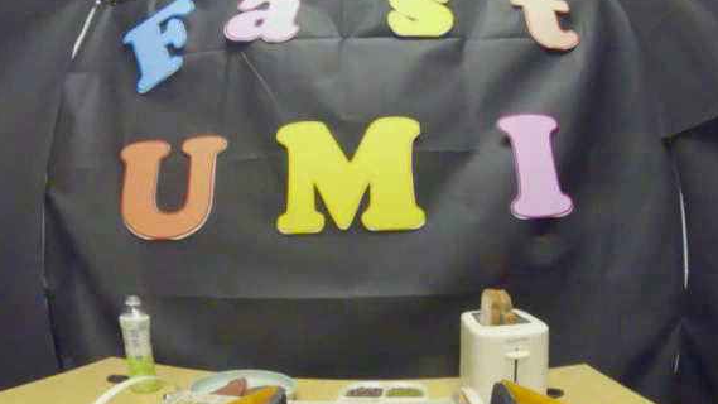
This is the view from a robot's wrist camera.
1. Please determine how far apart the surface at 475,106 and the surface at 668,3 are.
About 74.5 cm
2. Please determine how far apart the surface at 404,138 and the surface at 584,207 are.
About 50.6 cm
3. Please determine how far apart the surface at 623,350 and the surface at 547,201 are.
About 50.5 cm
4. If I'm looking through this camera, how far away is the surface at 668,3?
About 77.3 cm
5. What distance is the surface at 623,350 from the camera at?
About 82.3 cm
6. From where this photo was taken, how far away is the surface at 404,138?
About 99.1 cm
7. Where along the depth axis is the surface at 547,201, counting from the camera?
About 93.3 cm
